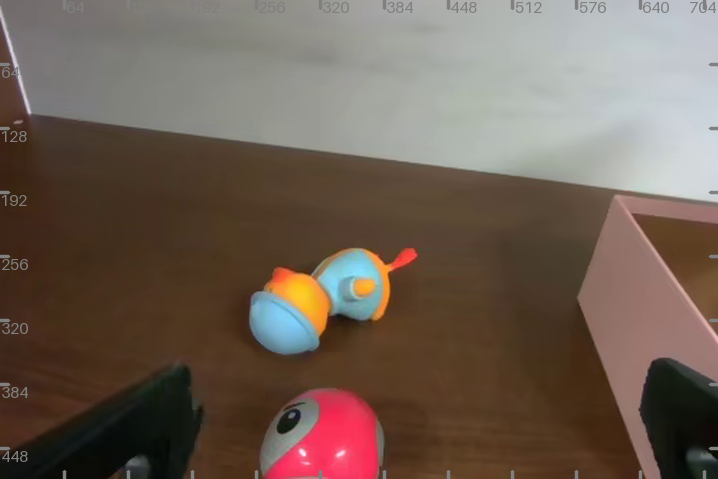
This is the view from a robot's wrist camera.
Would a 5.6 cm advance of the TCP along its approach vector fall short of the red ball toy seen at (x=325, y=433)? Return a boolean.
True
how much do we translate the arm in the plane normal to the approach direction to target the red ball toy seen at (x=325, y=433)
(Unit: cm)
4.5 cm to the left / 10.9 cm down
